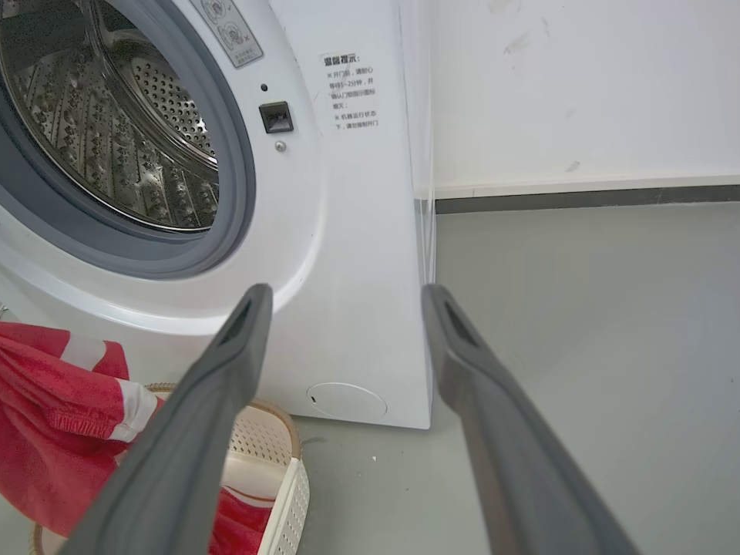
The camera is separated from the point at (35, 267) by 0.456 meters.
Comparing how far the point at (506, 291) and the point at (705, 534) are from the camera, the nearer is the point at (705, 534).
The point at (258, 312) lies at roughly 0.096 meters from the camera.
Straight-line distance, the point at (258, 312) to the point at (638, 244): 0.916 meters.
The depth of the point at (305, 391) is 0.530 meters.
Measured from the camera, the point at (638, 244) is 0.805 meters away.
